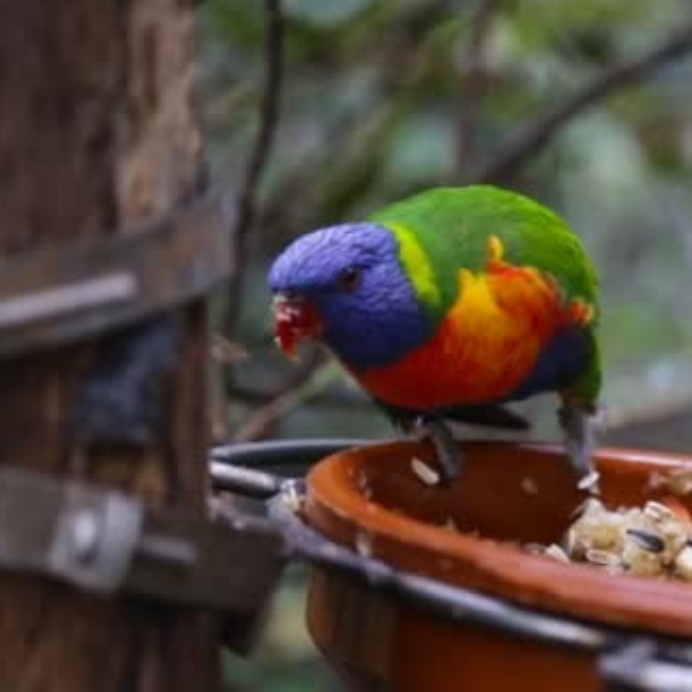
Find the true width of the rainbow lorikeet at (450, 311). Answer in millimeters.
102 millimetres
Need depth of the rainbow lorikeet at (450, 311) from the camera. Answer in millimeters.
966 millimetres
